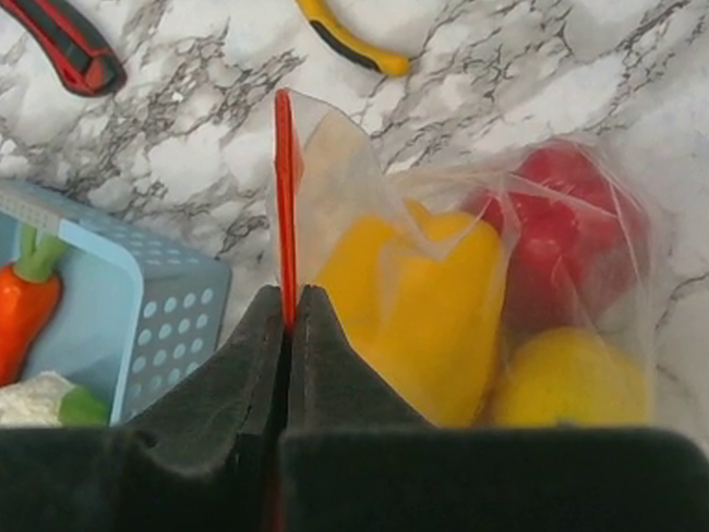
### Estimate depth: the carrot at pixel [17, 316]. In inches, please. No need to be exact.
about 18 in

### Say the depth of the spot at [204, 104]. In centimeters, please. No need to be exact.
about 42 cm

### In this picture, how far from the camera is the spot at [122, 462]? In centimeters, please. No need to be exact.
about 4 cm

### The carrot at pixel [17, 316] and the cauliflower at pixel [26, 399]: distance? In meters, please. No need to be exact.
about 0.07 m

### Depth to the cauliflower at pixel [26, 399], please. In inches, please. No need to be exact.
about 17 in

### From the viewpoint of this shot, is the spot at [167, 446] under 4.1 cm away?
nope

